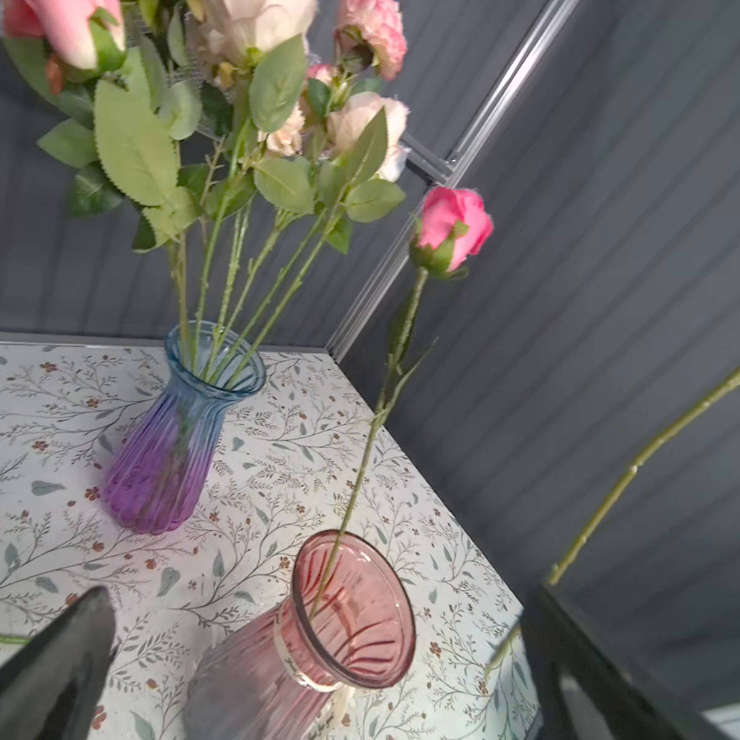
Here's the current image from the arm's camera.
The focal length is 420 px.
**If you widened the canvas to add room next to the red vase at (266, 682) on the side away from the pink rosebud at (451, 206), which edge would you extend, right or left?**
left

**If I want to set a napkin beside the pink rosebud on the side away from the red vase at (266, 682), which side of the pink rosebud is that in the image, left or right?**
right

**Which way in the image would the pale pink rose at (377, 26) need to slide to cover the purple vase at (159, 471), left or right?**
left

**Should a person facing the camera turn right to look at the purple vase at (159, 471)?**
yes

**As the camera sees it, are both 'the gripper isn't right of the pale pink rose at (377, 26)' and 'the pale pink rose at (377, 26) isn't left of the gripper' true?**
yes

